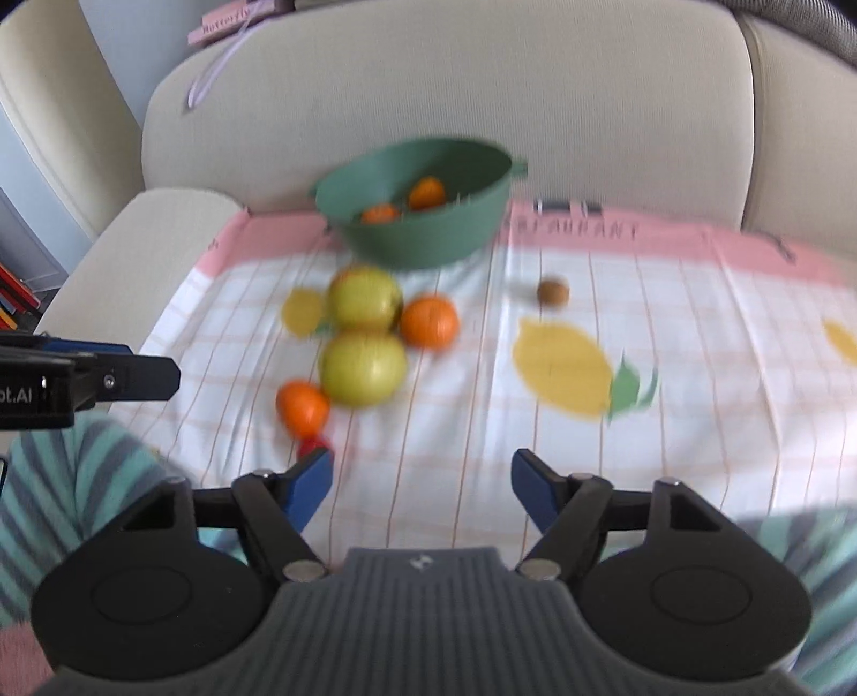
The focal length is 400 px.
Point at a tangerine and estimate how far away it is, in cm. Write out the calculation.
Position in the image: (429, 322)
Endpoints: (399, 322), (459, 322)
Span in pixels = 459 - 399 = 60 px
Actual span ~ 4.8 cm
Depth = focal length * actual span / span in pixels = 400 * 4.8 / 60 = 32.0 cm
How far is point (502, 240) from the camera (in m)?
0.393
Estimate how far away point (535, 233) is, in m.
0.397
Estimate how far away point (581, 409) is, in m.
0.280
